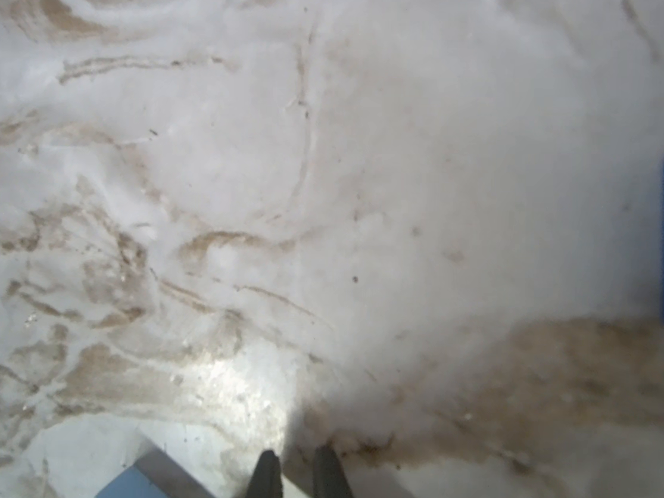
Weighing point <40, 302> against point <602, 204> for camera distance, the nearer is point <602, 204>.
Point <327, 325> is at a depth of 9.6 cm.
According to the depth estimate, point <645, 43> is 7.7 cm from the camera.
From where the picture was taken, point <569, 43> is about 7.9 cm away.
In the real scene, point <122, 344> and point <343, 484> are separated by 7.2 cm, point to point.
